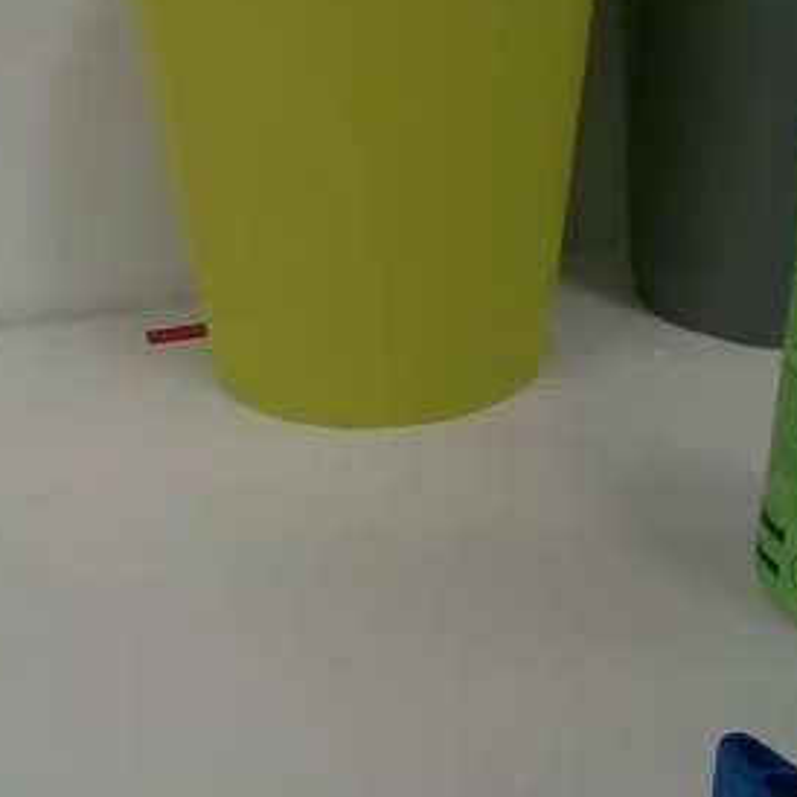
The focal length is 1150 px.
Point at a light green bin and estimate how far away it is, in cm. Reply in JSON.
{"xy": [370, 97], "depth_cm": 40.5}
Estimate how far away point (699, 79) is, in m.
0.482
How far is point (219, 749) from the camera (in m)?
0.321
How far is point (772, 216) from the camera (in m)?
0.487
